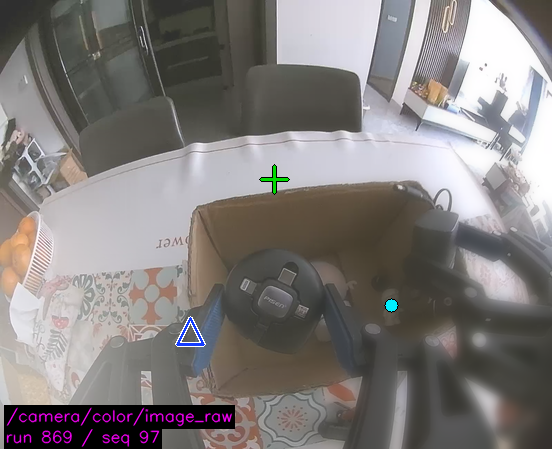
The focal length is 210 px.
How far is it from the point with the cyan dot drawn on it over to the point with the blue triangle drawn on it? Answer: 26.3 cm
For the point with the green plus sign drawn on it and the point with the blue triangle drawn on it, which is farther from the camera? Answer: the point with the green plus sign drawn on it
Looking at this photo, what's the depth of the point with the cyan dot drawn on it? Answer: 24.4 cm
